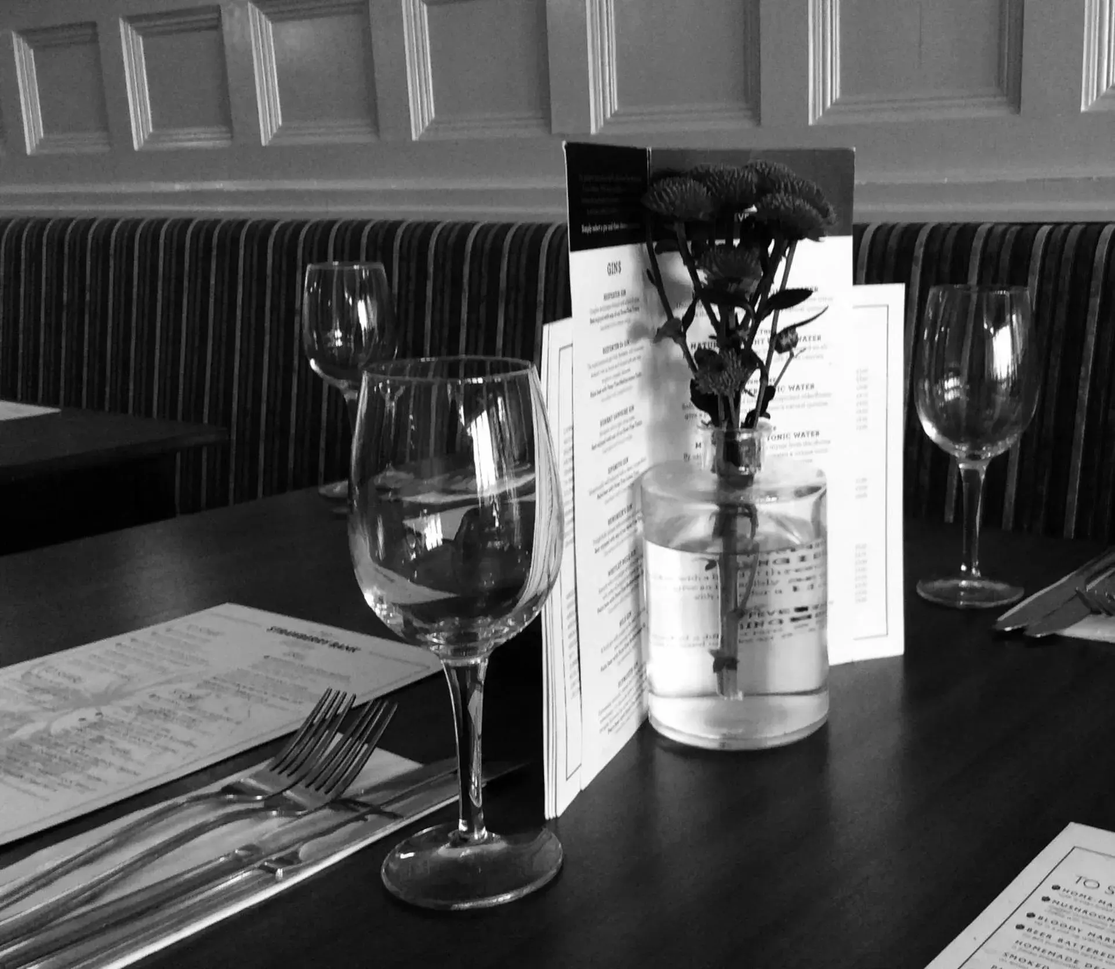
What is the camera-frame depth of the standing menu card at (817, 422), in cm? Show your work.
Opposite edges: (565, 142), (561, 815)
Physical span across the view ≈ 37.0 cm
Span in the image = √((565 − 561)² + (815 − 142)²) = 673 px
Focal length ≈ 1290 px
Distance = focal length × physical span ÷ span in the image = 1290 × 37.0 ÷ 673 = 70.9 cm
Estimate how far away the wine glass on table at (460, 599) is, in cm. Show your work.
Opposite edges: (457, 356), (453, 911)
Physical span across the view ≈ 22.4 cm
Span in the image = √((457 − 453)² + (911 − 356)²) = 555 px
Distance = focal length × physical span ÷ span in the image = 1290 × 22.4 ÷ 555 = 52.1 cm
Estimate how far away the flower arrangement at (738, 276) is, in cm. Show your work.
Opposite edges: (740, 165), (740, 429)
Physical span across the view ≈ 13.8 cm
Span in the image = 429 − 165 = 264 px
Distance = focal length × physical span ÷ span in the image = 1290 × 13.8 ÷ 264 = 67.4 cm
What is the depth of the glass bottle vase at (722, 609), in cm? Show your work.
Opposite edges: (732, 430), (734, 752)
Physical span across the view ≈ 17.0 cm
Span in the image = √((734 − 732)² + (752 − 430)²) = 322 px
Distance = focal length × physical span ÷ span in the image = 1290 × 17.0 ÷ 322 = 68.1 cm
